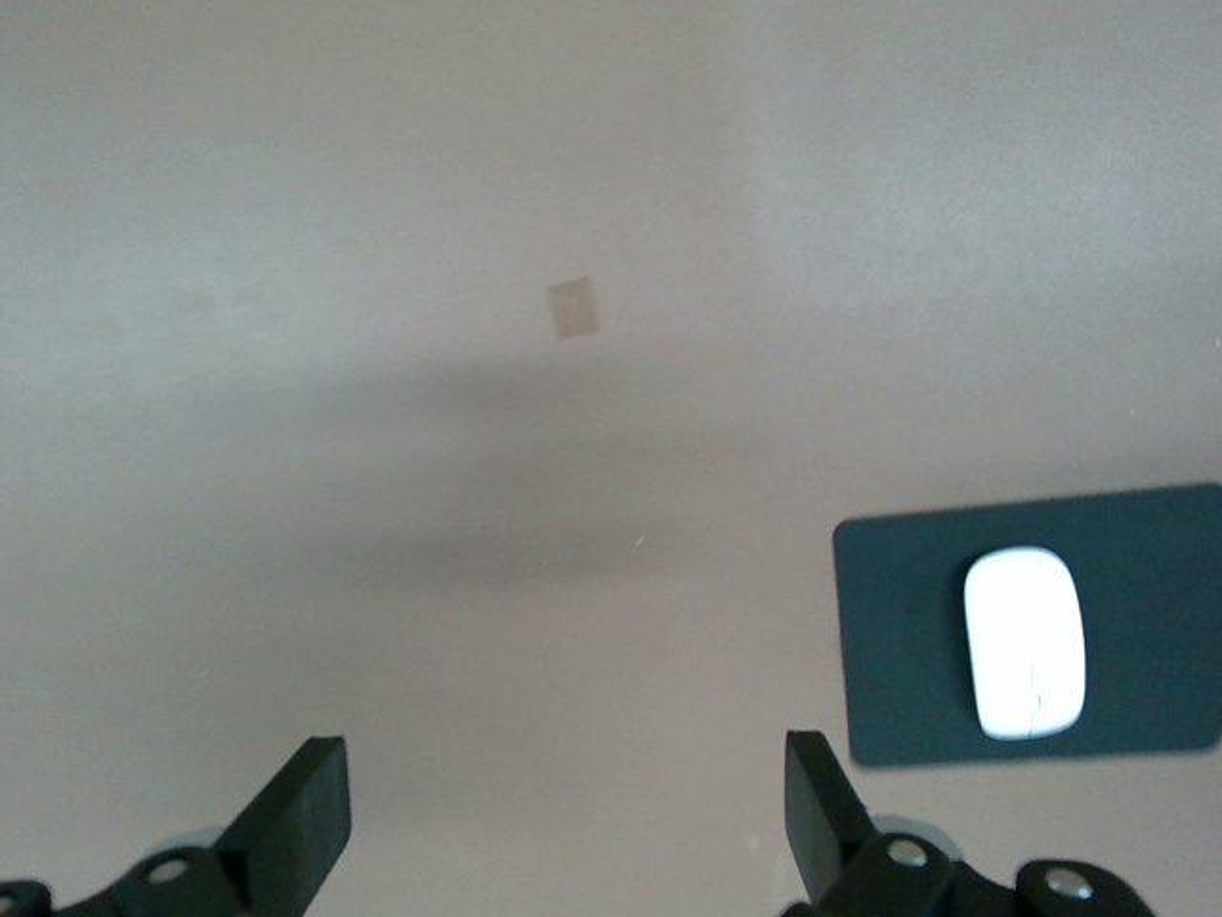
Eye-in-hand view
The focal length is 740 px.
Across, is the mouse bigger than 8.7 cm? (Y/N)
N
